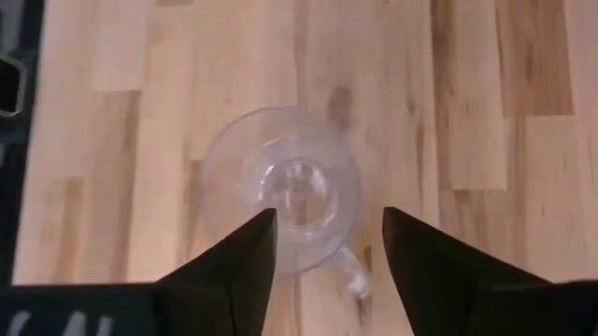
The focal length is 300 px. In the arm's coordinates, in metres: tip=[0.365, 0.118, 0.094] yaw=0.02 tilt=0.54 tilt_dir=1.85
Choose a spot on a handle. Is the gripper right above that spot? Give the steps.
Handle: at (358, 276)
Where the gripper would land: (342, 218)
Error right in the picture ≈ 0.010 m
Error up in the picture ≈ -0.039 m
Picture right, in the arm's axes = (cos(yaw), sin(yaw)) = (cos(0.02), sin(0.02)) = (1.000, 0.020)
Picture up, in the arm's axes = (-sin(yaw), cos(yaw)) = (-0.020, 1.000)
Move = error right * picture right + error up * picture up = 0.010 * (1.000, 0.020) + (-0.039) * (-0.020, 1.000) = (0.011, -0.039) m
New position = tip + move = (0.365, 0.118) + (0.011, -0.039) = (0.376, 0.079) m
Distance to move = sqrt(0.011^2 + (-0.039)^2) = 0.041 m
Lined up (within 0.02 m)? 0.041 >= 0.02, so no
